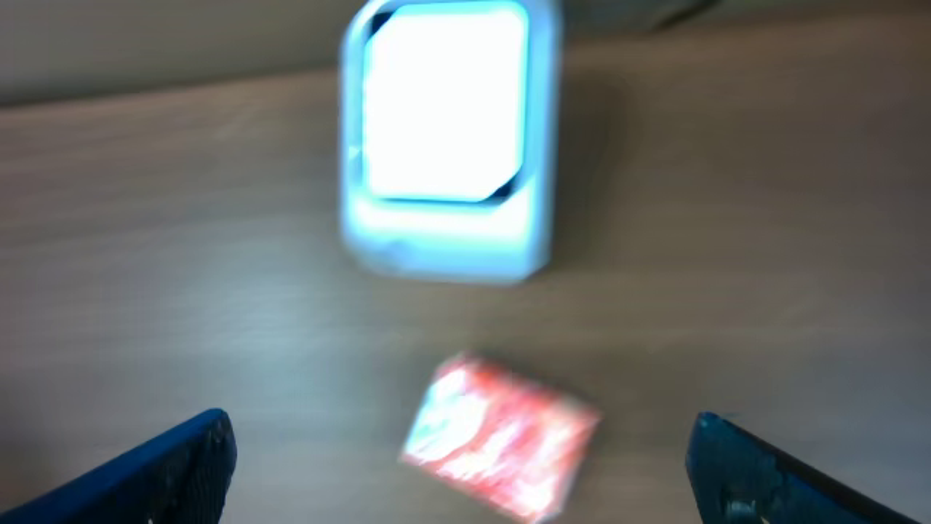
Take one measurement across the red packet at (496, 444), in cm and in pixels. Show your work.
True span ≈ 6.0 cm
Endpoints: (475, 495), (524, 380)
Span in pixels = √((524 − 475)² + (495 − 380)²) = 125 px
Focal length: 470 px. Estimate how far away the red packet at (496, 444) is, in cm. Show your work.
Depth = focal length × true span / span in pixels = 470 × 6.0 / 125 = 22.6 cm
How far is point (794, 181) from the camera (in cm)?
24.6
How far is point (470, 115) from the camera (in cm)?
20.8
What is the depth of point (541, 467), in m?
0.219
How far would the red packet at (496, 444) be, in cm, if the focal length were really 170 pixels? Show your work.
Depth = focal length × true span / span in pixels = 170 × 6.0 / 125 = 8.2 cm
